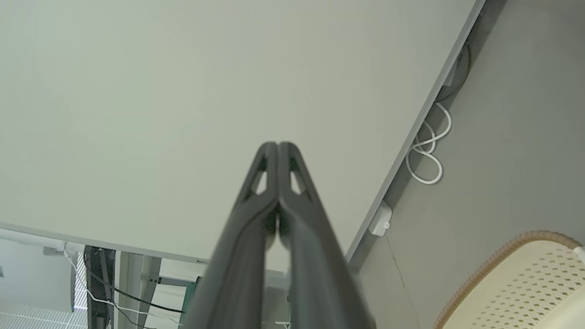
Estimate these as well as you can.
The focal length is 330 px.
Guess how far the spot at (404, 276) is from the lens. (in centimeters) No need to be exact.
approx. 88 centimeters
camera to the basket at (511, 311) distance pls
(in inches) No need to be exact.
approx. 19 inches
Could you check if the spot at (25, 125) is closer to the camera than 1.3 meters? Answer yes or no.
yes
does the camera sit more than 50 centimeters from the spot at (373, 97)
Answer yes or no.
yes
